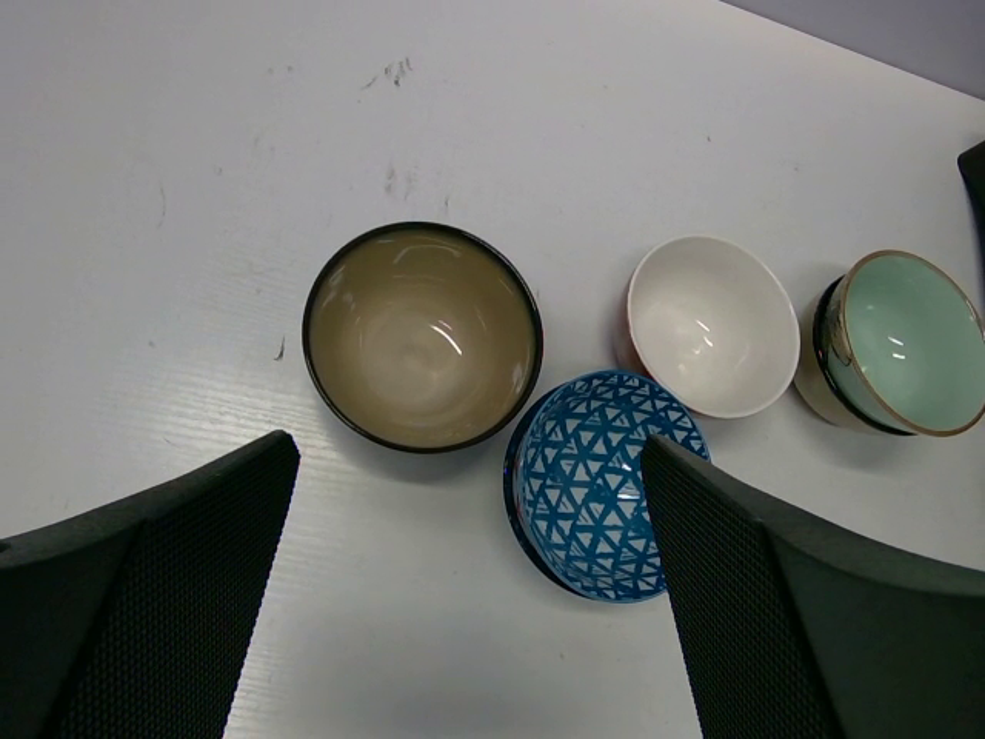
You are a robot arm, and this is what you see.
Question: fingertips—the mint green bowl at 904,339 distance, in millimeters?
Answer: 393 mm

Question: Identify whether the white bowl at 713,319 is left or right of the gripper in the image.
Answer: right

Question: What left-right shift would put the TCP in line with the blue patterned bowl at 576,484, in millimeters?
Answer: 55 mm right

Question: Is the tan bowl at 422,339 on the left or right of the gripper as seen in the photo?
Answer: left

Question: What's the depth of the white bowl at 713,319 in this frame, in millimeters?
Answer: 405 mm

